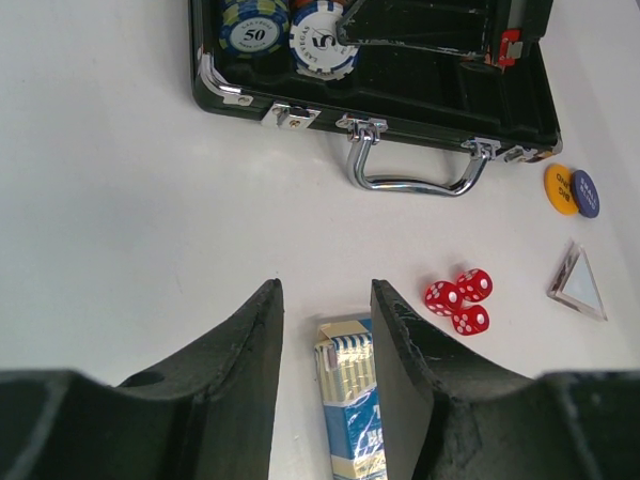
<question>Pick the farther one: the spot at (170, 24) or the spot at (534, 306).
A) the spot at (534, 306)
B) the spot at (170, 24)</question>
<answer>A</answer>
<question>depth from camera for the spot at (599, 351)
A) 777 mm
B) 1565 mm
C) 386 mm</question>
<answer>C</answer>
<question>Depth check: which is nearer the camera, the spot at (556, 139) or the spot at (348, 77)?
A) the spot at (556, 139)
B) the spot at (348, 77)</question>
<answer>B</answer>
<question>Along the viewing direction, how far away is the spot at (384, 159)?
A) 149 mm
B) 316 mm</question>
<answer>B</answer>
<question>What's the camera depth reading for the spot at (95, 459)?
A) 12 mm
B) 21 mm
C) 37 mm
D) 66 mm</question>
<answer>C</answer>
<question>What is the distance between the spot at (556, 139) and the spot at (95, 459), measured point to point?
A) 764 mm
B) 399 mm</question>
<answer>B</answer>
